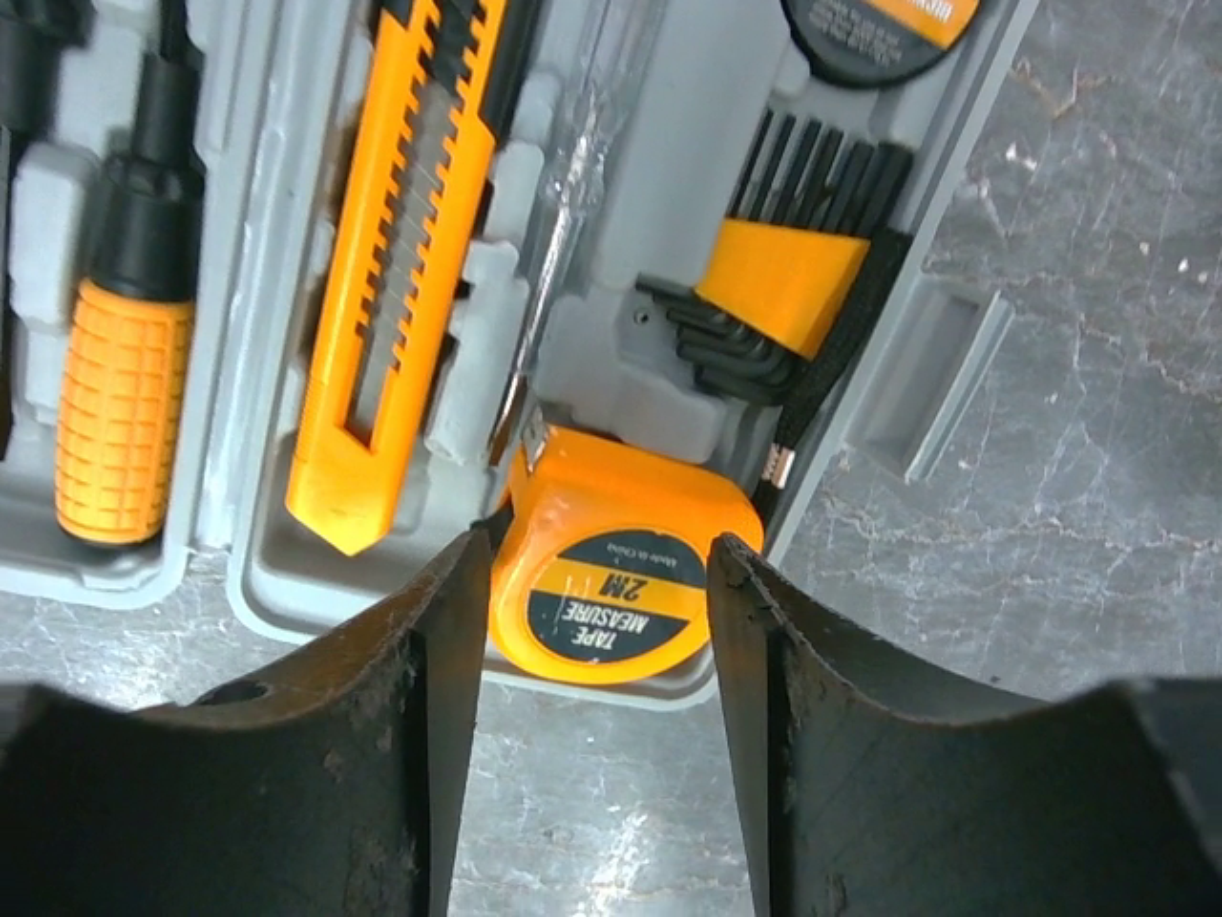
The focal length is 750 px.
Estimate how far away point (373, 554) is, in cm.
17.8
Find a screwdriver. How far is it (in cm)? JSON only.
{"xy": [121, 402], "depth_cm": 14.4}
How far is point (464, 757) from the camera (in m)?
0.120
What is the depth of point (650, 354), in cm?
16.5
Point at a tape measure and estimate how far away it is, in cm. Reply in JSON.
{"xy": [617, 524], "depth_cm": 15.7}
